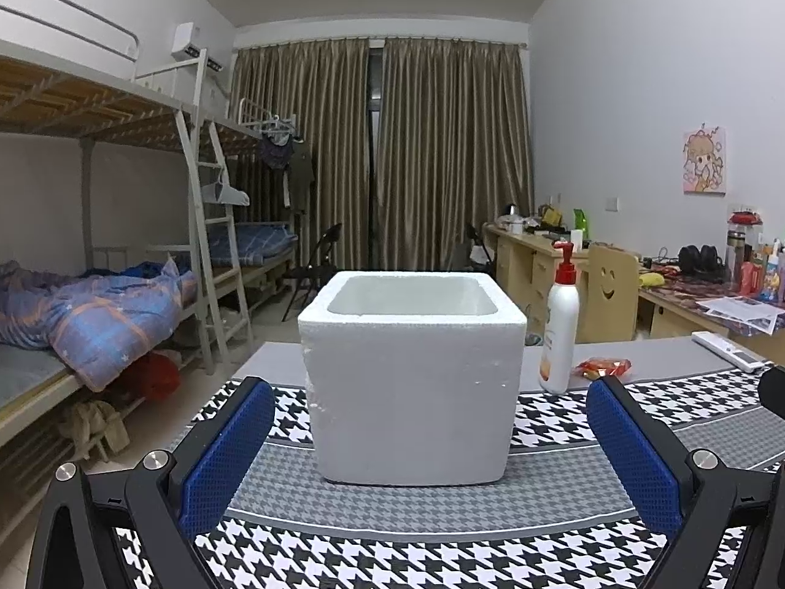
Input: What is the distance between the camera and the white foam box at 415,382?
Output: roughly 10.9in
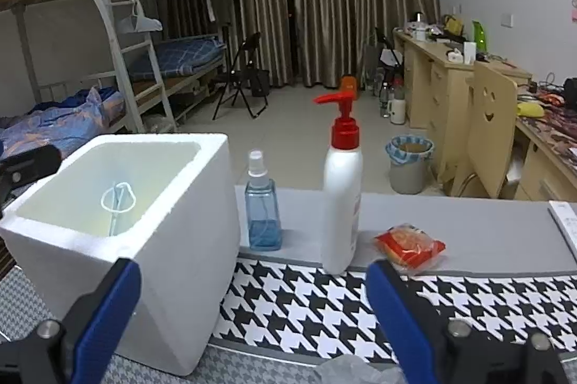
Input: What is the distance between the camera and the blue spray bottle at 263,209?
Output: roughly 14.7in
